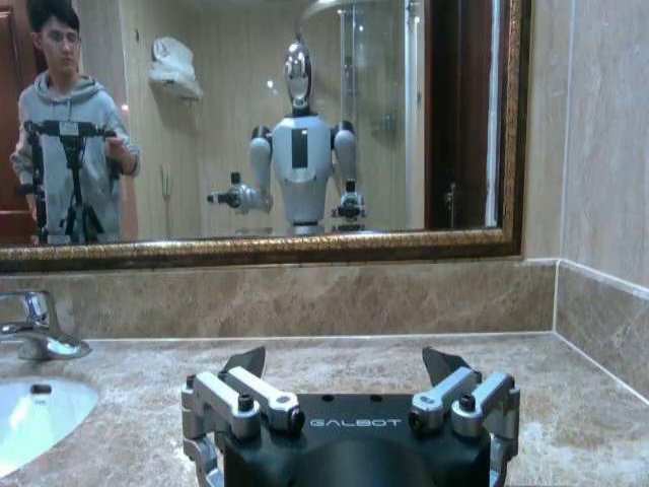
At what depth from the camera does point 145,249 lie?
2.018 ft

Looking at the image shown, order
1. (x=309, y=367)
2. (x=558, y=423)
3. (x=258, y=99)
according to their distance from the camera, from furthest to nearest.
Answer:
(x=258, y=99), (x=309, y=367), (x=558, y=423)

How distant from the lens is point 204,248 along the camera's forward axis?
0.60m

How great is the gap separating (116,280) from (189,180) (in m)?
1.69

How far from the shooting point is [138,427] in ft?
1.33

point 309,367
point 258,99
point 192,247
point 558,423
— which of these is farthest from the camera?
point 258,99

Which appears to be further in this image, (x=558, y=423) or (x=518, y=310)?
(x=518, y=310)

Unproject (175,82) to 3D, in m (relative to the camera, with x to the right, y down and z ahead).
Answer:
(-0.991, -0.824, 2.147)

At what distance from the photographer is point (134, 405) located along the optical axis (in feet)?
1.46

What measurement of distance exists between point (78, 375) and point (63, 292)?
0.616 feet

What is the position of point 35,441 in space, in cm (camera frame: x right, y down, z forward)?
(-36.0, 17.7, 40.6)

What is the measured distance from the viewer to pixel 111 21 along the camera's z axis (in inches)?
71.16

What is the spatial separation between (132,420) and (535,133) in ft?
2.24

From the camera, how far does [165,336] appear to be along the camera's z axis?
63.0cm

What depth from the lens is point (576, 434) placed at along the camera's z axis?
1.204 feet

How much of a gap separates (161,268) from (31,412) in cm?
24.1

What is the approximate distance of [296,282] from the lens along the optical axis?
58.8 centimetres

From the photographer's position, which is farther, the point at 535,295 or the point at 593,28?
the point at 535,295

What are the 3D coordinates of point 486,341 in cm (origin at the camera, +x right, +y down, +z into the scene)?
(27.1, 11.6, 56.0)

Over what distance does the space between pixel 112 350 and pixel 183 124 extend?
182.9 centimetres

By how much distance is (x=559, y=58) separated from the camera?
1.598 ft

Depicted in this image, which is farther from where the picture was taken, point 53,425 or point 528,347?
point 528,347

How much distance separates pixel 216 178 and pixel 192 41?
0.70 meters
